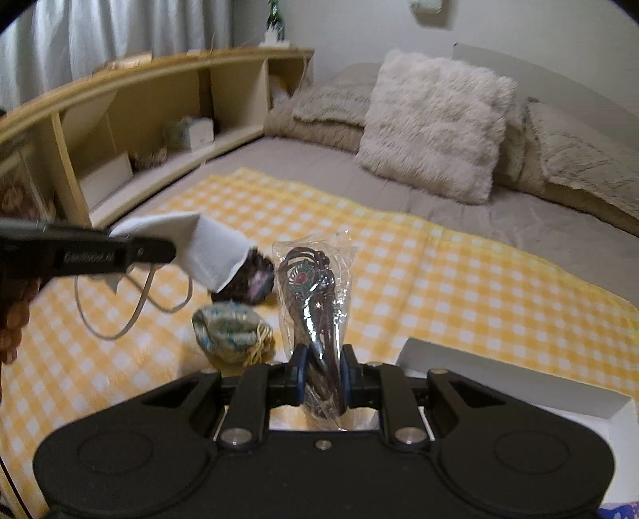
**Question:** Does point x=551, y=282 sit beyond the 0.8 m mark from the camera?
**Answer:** nope

